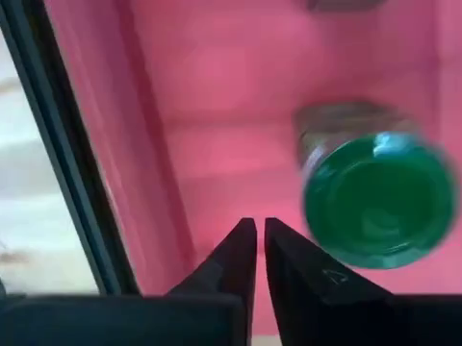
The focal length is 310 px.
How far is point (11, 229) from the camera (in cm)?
26.2
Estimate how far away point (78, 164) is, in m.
0.209
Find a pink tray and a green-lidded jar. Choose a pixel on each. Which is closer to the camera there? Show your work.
Pink tray: pixel (195, 71), depth ~ 19.3 cm
Green-lidded jar: pixel (381, 190), depth ~ 10.5 cm
Depths: 10.5 < 19.3
Closer: green-lidded jar
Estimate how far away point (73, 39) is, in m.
0.147
